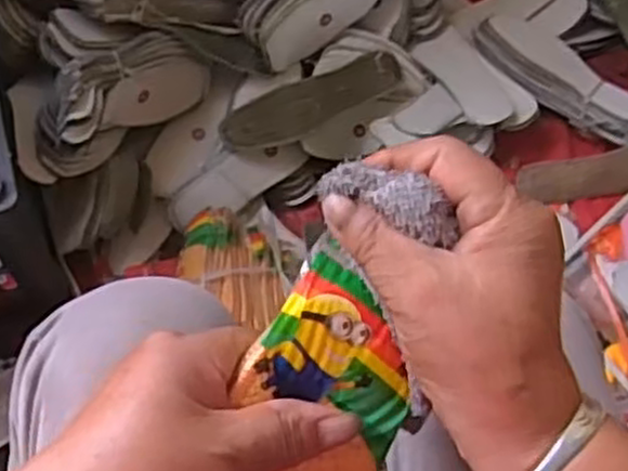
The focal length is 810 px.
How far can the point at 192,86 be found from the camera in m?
0.94

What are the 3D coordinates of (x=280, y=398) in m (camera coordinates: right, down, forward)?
(-0.012, 0.059, 0.288)

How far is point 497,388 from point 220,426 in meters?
0.09

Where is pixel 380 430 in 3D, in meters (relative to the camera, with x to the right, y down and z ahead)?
(0.025, 0.075, 0.309)

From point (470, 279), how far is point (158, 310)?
229mm

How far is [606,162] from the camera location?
97.9cm

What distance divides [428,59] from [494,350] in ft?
2.69

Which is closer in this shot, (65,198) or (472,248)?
(472,248)

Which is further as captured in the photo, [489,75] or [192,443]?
[489,75]

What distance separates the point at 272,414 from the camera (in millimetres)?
283

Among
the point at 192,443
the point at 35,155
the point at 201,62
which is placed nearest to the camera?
the point at 192,443

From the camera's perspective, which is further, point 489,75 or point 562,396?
point 489,75

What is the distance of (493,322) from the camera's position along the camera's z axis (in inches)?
10.64

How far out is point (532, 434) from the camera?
0.27 meters

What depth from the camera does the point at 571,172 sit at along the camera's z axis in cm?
97.0

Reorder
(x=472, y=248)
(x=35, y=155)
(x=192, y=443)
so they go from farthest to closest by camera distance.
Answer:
(x=35, y=155) > (x=472, y=248) > (x=192, y=443)

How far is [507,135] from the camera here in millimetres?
1009

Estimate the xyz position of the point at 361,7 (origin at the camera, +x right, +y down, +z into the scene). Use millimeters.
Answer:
(55, -272, 978)

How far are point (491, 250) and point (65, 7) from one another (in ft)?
2.31

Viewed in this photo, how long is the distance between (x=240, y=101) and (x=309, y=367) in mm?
679

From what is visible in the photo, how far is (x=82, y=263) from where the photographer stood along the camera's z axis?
0.91 metres

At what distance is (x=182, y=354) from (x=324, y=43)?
0.75 metres

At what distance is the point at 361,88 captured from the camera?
3.160ft
